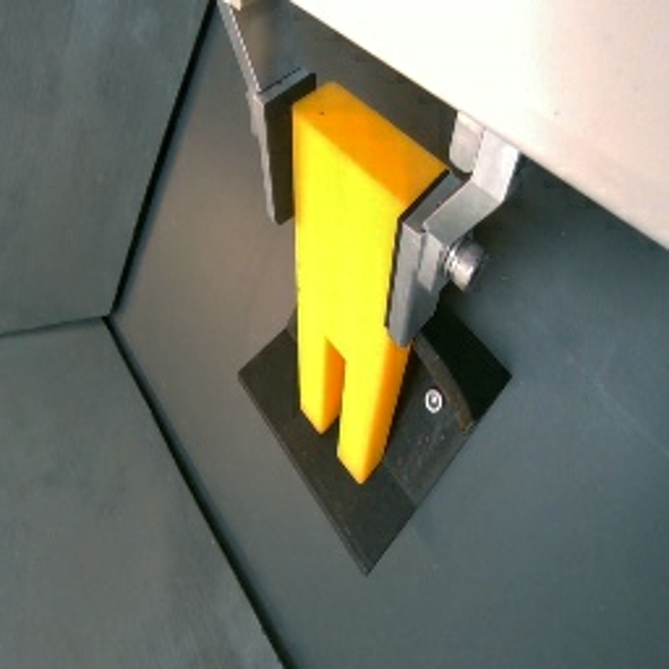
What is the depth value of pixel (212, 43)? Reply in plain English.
The camera's distance to pixel (212, 43) comes out to 303 mm.

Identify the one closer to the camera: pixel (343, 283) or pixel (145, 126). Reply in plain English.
Out of pixel (343, 283) and pixel (145, 126), closest to the camera is pixel (343, 283).

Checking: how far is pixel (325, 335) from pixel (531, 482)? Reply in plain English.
As the crow flies, pixel (325, 335) to pixel (531, 482) is 120 mm.

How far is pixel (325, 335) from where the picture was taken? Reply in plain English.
Pixel (325, 335) lies at roughly 186 mm from the camera.

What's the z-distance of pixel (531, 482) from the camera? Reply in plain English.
The camera's distance to pixel (531, 482) comes out to 205 mm.

